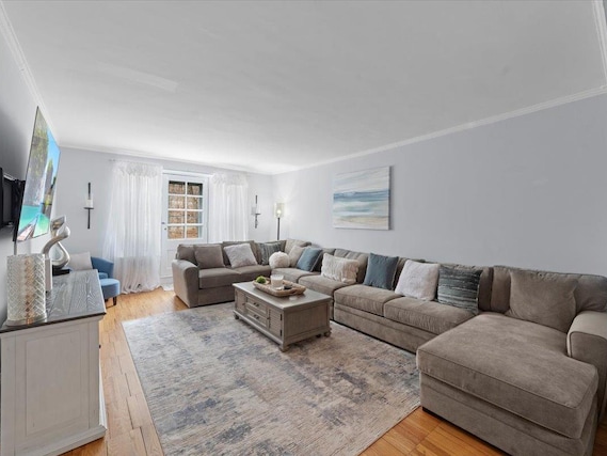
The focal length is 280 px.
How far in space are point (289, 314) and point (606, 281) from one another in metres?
2.66

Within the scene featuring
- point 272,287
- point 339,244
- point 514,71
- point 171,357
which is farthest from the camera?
point 339,244

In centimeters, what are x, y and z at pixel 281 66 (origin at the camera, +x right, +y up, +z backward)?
(-15, 116, -203)

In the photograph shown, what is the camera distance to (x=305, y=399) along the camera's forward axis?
2.01m

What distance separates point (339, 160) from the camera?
4.82m

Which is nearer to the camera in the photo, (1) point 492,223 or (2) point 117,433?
(2) point 117,433

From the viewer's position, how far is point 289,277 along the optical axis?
14.3ft

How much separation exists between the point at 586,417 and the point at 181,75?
3.28 metres

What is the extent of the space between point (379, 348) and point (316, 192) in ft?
10.5

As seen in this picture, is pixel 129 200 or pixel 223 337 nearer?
pixel 223 337

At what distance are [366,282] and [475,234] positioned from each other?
4.62ft

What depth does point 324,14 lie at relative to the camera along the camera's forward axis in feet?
4.92

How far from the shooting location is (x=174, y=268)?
14.9 ft

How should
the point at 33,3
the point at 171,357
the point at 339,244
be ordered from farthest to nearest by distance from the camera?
the point at 339,244 → the point at 171,357 → the point at 33,3

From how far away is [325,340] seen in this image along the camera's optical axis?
2.98 m

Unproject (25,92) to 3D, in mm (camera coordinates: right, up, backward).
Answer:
(-2211, 1081, -2365)

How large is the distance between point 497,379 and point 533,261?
1.66 m

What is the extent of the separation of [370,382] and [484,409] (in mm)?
830

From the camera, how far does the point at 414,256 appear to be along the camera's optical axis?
3.64 m

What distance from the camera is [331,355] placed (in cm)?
265

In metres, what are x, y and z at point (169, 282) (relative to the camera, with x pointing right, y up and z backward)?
(-2.51, -1.03, -5.44)

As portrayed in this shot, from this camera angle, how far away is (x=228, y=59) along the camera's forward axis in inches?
77.5

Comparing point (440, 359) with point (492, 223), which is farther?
point (492, 223)
